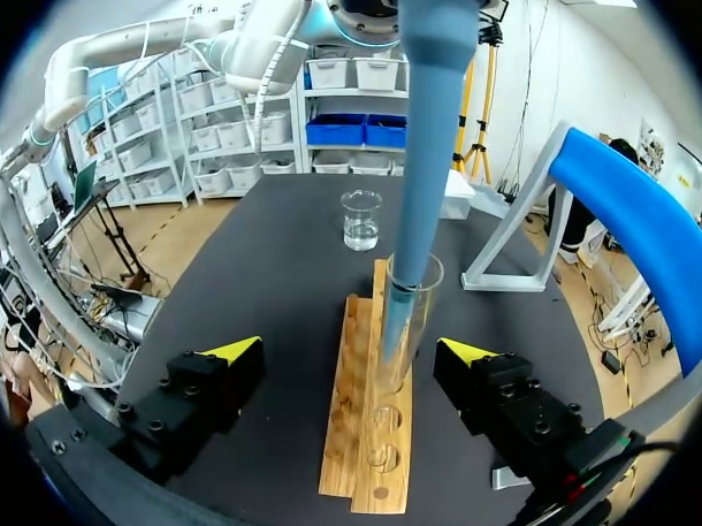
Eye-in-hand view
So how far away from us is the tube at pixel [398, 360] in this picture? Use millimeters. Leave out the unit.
120
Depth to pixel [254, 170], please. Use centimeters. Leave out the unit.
188.4
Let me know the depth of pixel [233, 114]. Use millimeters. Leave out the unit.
1903
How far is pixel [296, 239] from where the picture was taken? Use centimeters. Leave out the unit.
43.0
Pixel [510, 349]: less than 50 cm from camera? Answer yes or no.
Yes
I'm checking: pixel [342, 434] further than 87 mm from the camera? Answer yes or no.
Yes
